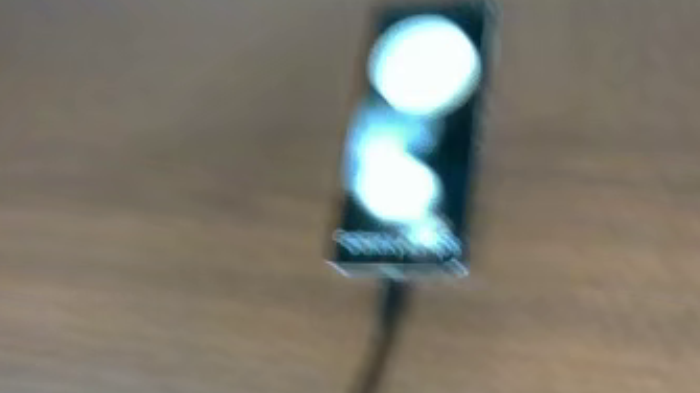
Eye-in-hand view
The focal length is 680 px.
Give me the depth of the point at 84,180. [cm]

45.2

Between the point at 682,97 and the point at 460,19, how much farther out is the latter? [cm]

7.0

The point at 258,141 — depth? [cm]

41.0

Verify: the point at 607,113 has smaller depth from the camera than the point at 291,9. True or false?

true

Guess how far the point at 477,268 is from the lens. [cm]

31.7

